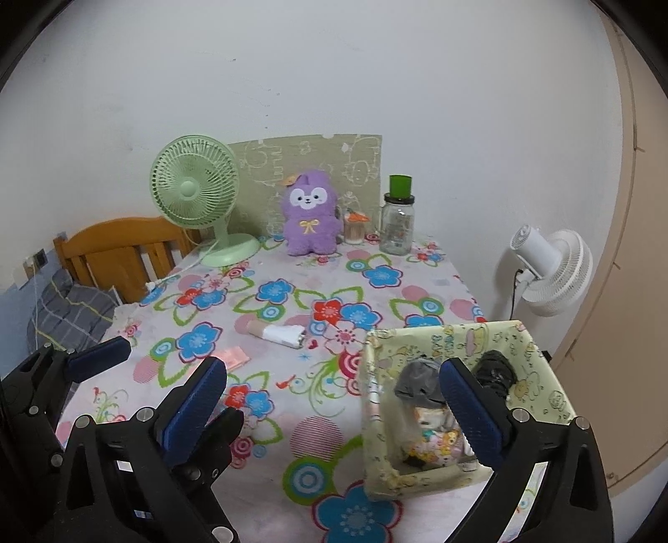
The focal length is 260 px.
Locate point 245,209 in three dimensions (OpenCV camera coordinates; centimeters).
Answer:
(-25.5, -22.6, 70.8)

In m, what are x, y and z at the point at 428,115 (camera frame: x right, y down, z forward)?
(0.257, -0.455, 0.540)

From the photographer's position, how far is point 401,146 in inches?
23.45

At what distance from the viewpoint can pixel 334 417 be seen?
275mm

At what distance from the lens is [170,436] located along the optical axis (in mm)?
60

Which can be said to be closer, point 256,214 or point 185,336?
point 185,336

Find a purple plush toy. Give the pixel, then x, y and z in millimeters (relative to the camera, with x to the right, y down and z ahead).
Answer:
[310, 218], at (-51, -160, 591)

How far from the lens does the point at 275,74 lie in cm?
49.2

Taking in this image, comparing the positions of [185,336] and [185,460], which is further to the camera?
[185,336]

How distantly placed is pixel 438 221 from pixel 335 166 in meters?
0.341

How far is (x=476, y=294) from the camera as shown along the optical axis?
0.836m

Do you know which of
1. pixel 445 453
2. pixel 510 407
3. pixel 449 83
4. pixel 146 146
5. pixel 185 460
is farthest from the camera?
pixel 146 146

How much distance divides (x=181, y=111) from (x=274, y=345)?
0.714 meters

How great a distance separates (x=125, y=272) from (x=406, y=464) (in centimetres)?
110.6

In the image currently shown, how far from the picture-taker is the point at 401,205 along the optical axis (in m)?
0.547

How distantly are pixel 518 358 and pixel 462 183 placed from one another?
0.572 meters

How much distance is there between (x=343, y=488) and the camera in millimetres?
200

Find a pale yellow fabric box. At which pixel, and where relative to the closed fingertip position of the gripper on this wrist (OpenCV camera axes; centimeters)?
[380,425], offset (3.5, 6.6, 4.0)

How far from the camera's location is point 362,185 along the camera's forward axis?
26.15 inches
